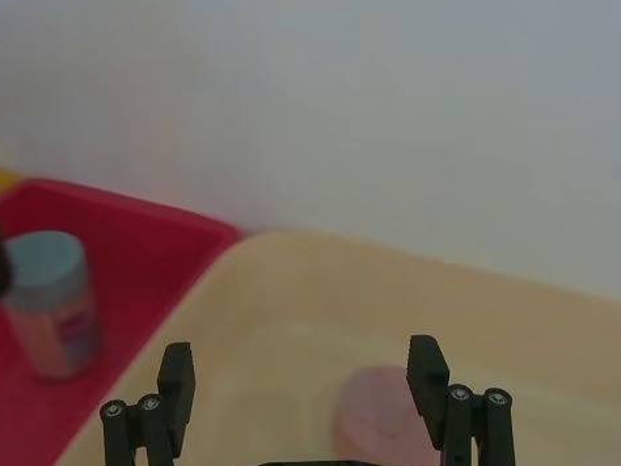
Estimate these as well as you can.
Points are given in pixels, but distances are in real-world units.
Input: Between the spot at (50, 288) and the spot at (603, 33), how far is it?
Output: 11.1 inches
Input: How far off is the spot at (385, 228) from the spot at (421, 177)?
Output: 1.6 inches
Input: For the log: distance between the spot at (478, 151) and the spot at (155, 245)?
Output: 8.7 inches
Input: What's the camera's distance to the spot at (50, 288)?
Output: 10.4 inches
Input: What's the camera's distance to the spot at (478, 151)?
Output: 10.1 inches
